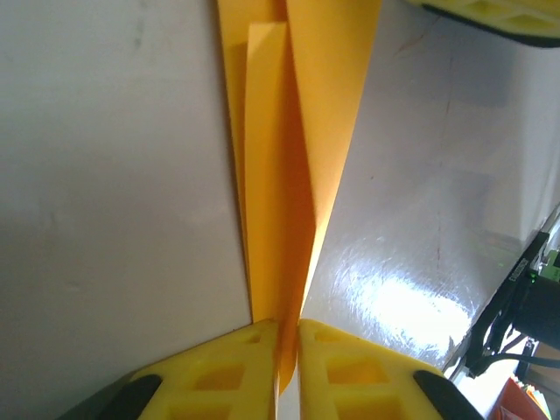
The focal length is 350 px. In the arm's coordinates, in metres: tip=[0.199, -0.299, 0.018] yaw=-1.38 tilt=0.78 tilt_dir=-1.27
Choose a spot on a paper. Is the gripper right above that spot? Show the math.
Paper: at (280, 175)
Going straight down, the gripper lands at: (286, 337)
Gap right in the image: about 0.001 m
Gap up in the image: about 0.046 m
Image right, in the arm's axes = (cos(yaw), sin(yaw)) = (cos(-1.38), sin(-1.38)) = (0.190, -0.982)
Image up, in the arm's axes = (-sin(yaw), cos(yaw)) = (0.982, 0.190)
Move = gap right * image right + gap up * image up = 0.001 * (0.190, -0.982) + 0.046 * (0.982, 0.190) = (0.045, 0.008) m
Goal = tip + move = (0.199, -0.299) + (0.045, 0.008) = (0.244, -0.291) m
Distance to move = sqrt(0.045^2 + 0.008^2) = 0.046 m
Lined up (within 0.02 m)? 0.046 >= 0.02, so no
